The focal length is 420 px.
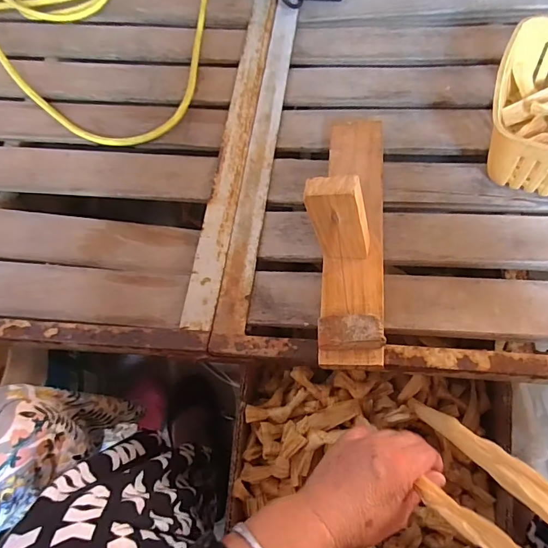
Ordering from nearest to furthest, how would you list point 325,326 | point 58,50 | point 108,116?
point 325,326 < point 108,116 < point 58,50

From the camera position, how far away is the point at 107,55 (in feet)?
2.063

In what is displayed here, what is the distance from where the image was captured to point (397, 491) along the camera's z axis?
297mm

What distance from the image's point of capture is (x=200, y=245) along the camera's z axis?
0.476 meters

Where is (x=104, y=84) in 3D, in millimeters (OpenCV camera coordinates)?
(-215, -247, 607)

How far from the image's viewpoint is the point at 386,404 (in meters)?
0.453

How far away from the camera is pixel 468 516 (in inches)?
9.87

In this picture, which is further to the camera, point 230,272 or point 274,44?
point 274,44

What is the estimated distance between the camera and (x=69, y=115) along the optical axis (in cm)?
59.0

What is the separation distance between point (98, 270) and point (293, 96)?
312 mm

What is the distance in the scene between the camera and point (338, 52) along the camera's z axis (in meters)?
0.566

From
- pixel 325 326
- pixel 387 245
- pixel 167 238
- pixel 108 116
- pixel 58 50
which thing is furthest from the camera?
pixel 58 50

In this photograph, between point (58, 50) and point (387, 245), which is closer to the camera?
point (387, 245)

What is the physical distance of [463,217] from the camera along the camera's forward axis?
420mm

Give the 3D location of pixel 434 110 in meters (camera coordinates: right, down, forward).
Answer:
(0.194, -0.193, 0.488)

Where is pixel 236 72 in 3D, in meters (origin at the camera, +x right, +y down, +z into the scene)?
(-0.043, -0.263, 0.583)

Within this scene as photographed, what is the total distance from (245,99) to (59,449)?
43.8 cm

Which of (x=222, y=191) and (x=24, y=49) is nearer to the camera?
(x=222, y=191)

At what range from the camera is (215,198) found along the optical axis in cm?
50.0

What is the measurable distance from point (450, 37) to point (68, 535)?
2.149 ft

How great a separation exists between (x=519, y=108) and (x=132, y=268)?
0.460m

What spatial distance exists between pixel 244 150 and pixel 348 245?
0.695 feet

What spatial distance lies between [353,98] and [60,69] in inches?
15.42
